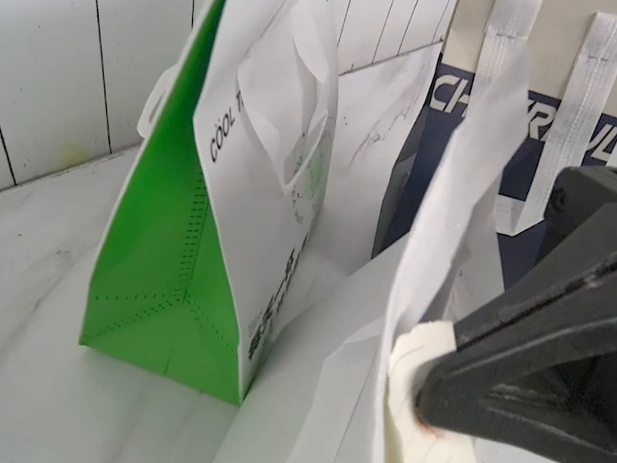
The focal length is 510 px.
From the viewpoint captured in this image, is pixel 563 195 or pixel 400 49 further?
pixel 400 49

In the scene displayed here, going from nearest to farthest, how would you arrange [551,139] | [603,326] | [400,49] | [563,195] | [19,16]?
[603,326] → [563,195] → [551,139] → [19,16] → [400,49]

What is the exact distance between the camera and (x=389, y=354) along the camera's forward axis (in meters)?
0.119

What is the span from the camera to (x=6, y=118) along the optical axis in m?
0.386

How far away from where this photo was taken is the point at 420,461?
0.126 m

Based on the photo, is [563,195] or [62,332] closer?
[563,195]

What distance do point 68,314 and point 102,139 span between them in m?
0.170

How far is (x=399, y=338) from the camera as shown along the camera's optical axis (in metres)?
0.119

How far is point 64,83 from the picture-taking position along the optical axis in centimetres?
39.6

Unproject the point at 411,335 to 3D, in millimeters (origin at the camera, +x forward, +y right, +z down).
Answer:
(119, 25, 24)

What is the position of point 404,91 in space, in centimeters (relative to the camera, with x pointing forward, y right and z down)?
(60.0, 11.5, -15.1)

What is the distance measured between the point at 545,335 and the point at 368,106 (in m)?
0.468

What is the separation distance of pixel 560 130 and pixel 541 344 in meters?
0.229

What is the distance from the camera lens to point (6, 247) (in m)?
0.352

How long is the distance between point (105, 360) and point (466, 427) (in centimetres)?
25.8

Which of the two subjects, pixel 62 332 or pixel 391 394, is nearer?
pixel 391 394

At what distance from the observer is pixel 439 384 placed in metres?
0.119

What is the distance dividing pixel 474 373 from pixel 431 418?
0.016 meters

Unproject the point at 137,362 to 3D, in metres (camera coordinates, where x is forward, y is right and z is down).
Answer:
(0.318, -0.104, 0.077)

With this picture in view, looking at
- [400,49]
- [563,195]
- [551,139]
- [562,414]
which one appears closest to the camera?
[562,414]

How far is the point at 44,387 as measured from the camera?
303 millimetres

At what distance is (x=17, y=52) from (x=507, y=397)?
37.0 centimetres

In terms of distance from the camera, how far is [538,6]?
27.8 centimetres
